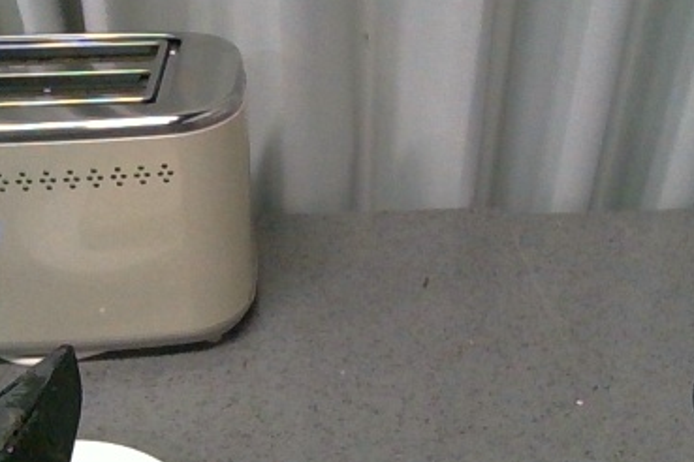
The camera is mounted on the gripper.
> After a 10 centimeters push forward along its pointing axis, is the end effector still shy of the toaster at [44, 188]?
A: Yes B: No
A: Yes
> What lateral offset separates the toaster at [44, 188] from the gripper's fingertips?
A: left 16.4 centimeters B: right 16.4 centimeters
A: left 16.4 centimeters
